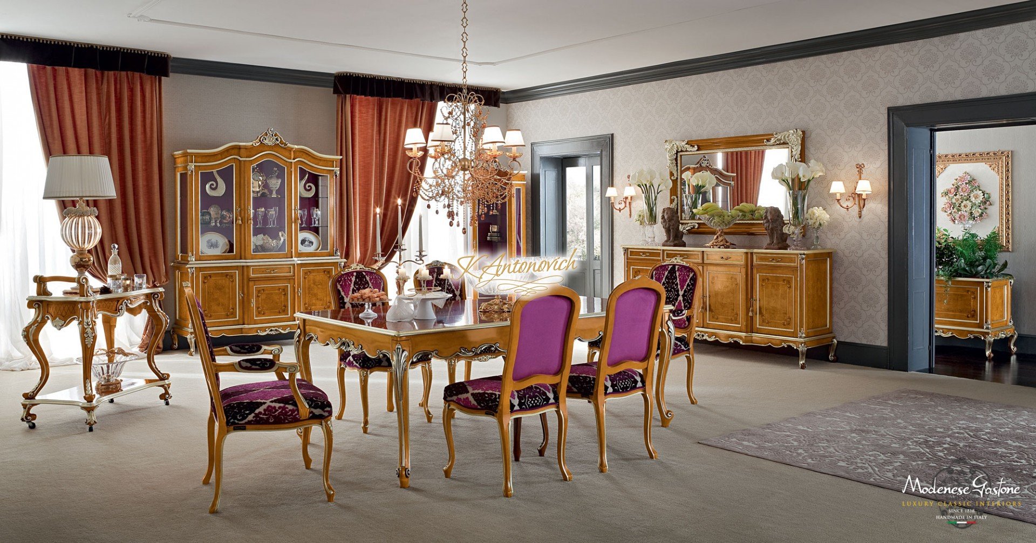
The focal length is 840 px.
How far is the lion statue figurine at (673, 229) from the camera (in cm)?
808.6
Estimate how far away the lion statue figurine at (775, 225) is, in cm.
719.1
